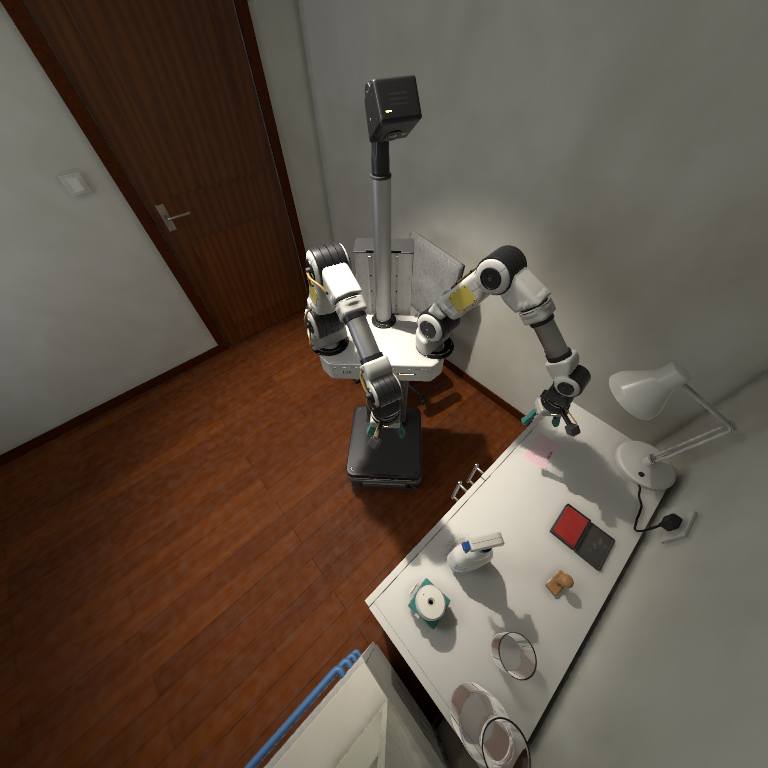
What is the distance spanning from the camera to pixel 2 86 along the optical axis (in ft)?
3.854

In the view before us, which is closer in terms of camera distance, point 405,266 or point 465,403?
point 405,266

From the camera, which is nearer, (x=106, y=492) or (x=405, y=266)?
(x=405, y=266)

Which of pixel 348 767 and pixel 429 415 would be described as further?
pixel 429 415

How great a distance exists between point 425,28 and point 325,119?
898 millimetres

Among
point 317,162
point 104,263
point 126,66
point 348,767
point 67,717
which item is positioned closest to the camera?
point 348,767

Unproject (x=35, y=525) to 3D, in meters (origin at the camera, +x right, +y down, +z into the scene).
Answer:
(-1.943, 0.789, 1.685)

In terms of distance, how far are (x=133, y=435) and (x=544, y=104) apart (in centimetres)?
277.7

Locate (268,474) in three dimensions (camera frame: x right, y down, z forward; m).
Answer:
(-0.703, 0.551, 1.841)

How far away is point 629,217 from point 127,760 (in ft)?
8.978

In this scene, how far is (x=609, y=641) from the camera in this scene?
2.243 feet

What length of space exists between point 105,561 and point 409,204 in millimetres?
2540

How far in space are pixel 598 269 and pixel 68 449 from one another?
123.62 inches

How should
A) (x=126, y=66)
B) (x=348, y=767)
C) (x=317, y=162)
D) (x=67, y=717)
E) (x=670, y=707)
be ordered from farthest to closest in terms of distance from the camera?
(x=317, y=162)
(x=126, y=66)
(x=67, y=717)
(x=348, y=767)
(x=670, y=707)

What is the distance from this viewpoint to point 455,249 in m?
1.687

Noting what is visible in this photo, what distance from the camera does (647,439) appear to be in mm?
1445

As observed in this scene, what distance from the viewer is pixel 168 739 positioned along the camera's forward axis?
1.188m

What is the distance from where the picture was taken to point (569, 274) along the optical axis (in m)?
1.307

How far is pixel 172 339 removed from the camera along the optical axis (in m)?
2.169

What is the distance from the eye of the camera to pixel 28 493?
179.6 centimetres

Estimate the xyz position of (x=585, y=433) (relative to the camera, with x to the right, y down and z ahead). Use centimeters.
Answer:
(72.3, 17.8, 108.5)

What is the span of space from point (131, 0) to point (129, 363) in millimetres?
1803

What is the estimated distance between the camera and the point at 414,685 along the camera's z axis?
1.268 m
